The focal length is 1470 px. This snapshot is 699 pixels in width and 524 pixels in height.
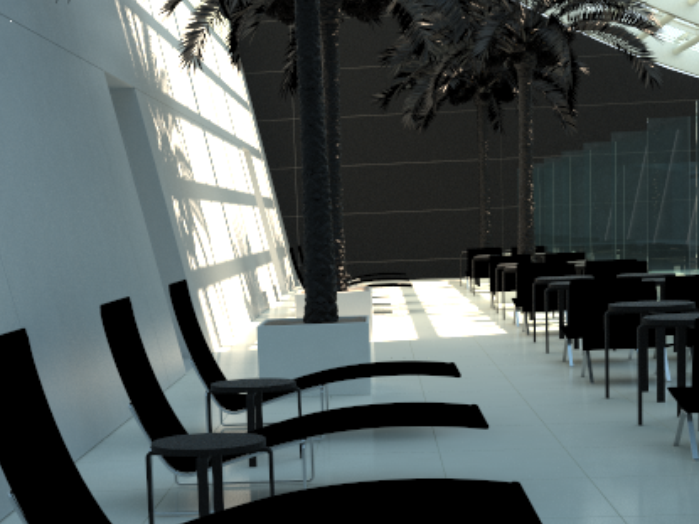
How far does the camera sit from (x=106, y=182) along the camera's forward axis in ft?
45.6

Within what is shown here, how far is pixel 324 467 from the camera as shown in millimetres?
9219

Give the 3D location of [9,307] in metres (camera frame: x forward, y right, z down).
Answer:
(9.16, -2.14, 0.29)

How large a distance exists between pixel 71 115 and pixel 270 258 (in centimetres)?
1808

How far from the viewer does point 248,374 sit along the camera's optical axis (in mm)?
15246

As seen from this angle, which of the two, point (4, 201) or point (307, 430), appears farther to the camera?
point (4, 201)

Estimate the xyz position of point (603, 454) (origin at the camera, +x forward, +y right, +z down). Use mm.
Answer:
(9399, 1620, 1231)

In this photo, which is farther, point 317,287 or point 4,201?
point 317,287

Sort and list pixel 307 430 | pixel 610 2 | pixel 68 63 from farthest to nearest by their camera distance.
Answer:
pixel 610 2
pixel 68 63
pixel 307 430

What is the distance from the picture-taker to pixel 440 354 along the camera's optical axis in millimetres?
16763

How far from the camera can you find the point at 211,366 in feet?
35.9

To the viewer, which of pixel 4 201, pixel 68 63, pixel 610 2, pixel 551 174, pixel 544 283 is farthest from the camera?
pixel 551 174

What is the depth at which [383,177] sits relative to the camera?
38213 millimetres

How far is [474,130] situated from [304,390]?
1116 inches

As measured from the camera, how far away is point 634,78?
3805cm

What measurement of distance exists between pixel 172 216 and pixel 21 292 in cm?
826

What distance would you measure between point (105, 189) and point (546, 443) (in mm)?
5569

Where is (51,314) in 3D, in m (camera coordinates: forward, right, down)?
(10.23, -2.09, 0.37)

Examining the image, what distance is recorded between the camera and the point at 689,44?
35632 millimetres

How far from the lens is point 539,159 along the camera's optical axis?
38.1 m

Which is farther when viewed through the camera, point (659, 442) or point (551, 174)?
point (551, 174)

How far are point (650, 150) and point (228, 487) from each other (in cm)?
1127

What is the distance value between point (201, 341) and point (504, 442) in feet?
8.13
